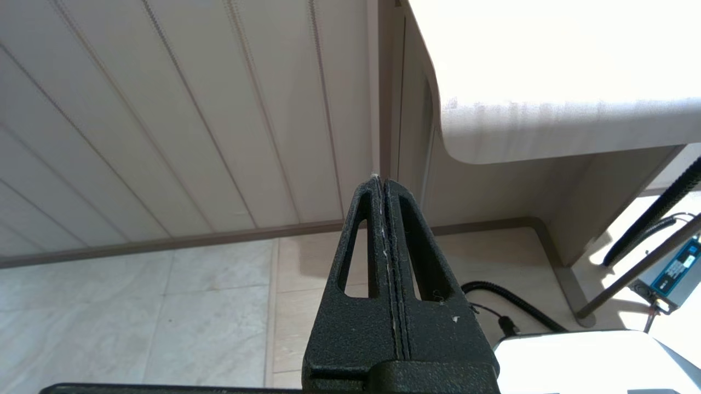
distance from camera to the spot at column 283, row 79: 59.8 centimeters
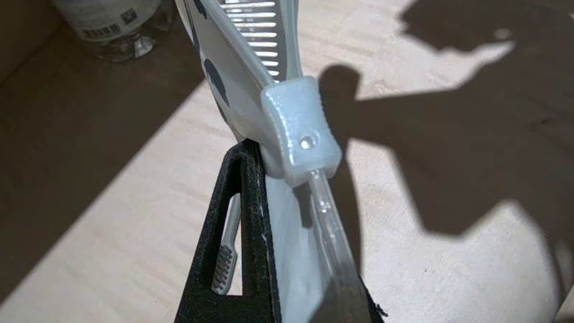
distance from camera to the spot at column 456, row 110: 24.6 centimeters
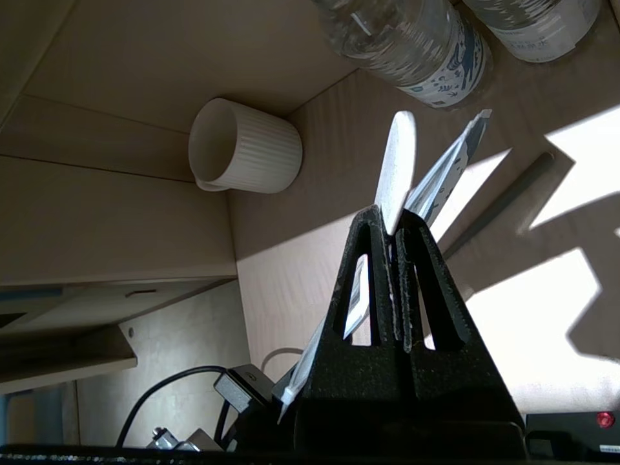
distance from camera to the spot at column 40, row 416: 277.0 centimeters
